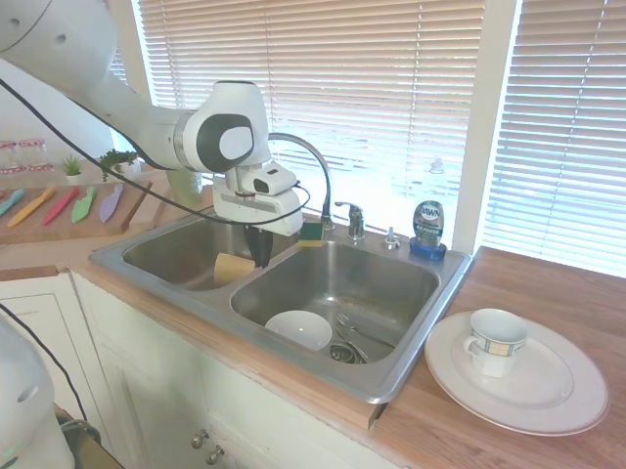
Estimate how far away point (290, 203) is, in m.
0.659
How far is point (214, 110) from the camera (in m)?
0.564
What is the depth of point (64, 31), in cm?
35.1
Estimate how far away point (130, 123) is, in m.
0.556
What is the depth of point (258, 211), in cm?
69.5
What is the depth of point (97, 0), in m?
0.371
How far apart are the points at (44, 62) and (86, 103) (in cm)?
12.3
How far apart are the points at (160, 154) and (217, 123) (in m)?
0.111
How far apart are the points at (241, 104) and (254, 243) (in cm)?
27.6
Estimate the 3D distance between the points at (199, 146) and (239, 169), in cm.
11.3
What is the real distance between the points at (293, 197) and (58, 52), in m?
0.384
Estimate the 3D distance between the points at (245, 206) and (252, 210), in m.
0.020
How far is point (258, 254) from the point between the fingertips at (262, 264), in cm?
2.2
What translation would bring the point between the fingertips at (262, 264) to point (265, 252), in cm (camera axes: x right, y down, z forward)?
1.0, -2.5, -3.6
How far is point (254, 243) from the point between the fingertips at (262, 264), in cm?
4.9
